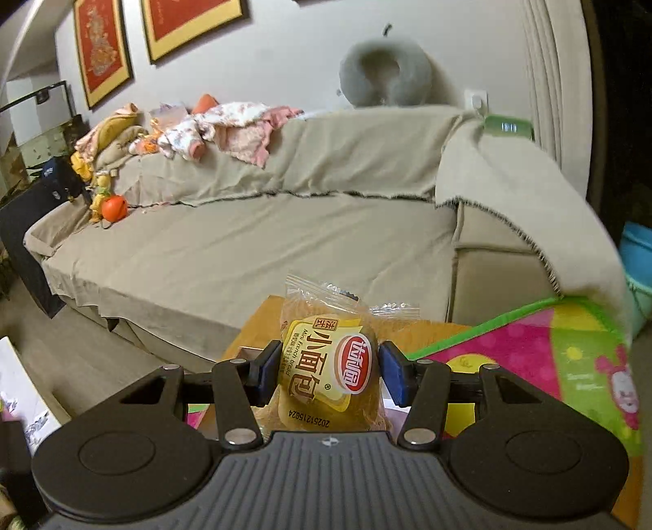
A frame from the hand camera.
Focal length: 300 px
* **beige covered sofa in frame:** yep
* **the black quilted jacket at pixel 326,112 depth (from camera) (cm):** can't see any black quilted jacket
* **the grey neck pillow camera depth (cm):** 84.7
